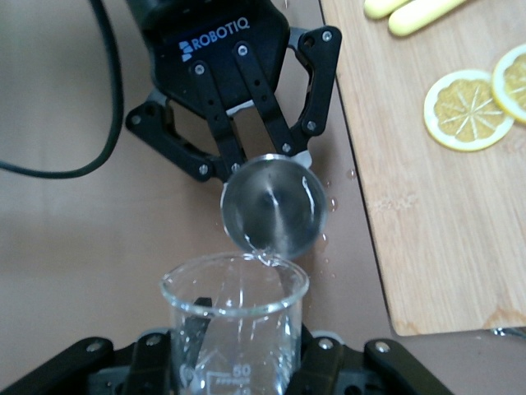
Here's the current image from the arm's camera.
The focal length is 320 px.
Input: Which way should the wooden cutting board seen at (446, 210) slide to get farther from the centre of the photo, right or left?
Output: right
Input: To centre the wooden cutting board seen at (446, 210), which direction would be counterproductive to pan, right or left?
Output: left
